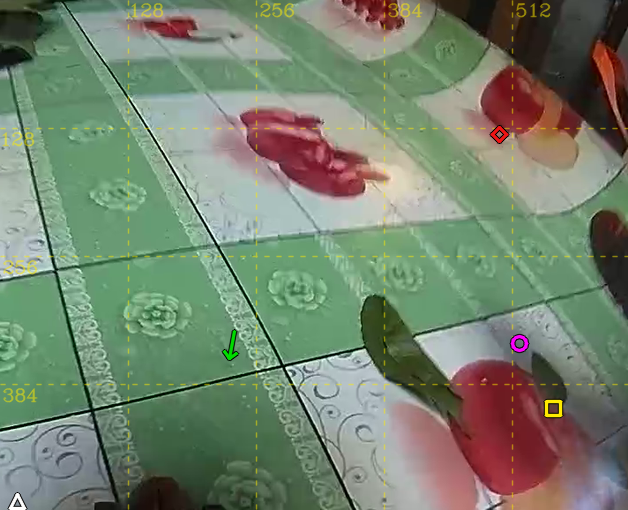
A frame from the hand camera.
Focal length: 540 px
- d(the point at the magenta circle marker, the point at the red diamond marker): 0.204 m
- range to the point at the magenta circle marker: 0.214 m
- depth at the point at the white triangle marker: 0.109 m
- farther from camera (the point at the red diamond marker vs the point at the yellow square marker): the point at the red diamond marker
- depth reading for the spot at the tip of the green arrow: 0.164 m
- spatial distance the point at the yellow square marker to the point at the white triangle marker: 0.187 m
